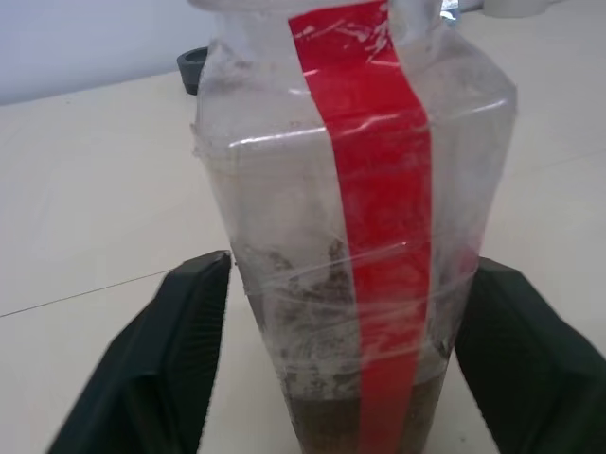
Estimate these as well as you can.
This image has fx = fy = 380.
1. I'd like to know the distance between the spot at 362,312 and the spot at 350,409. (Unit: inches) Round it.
1
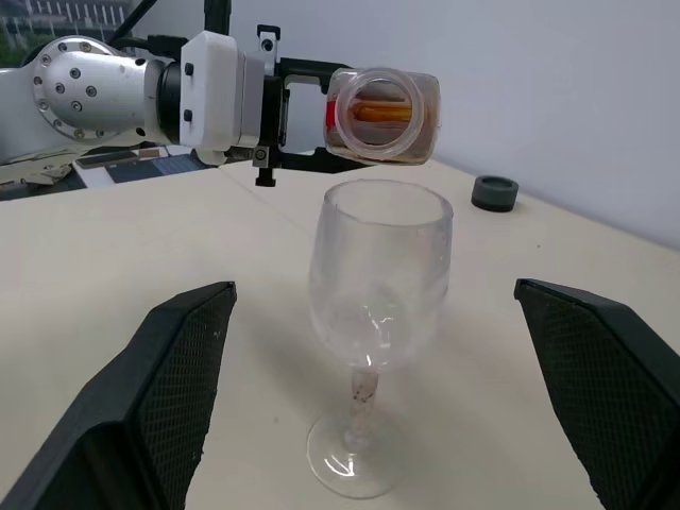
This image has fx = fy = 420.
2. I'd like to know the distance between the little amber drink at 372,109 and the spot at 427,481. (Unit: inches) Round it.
8
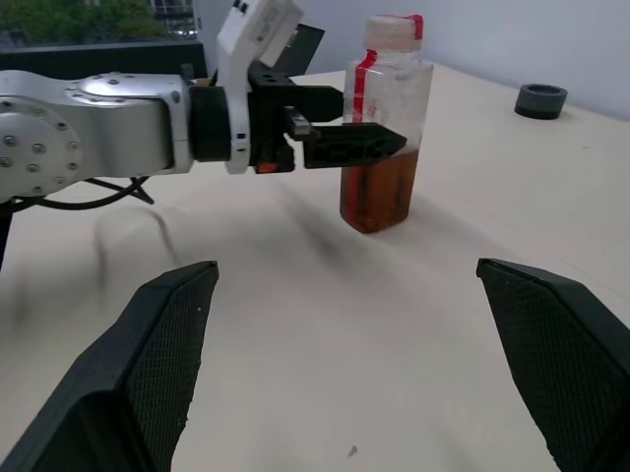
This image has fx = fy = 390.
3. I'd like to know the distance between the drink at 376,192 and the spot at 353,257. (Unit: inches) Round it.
2
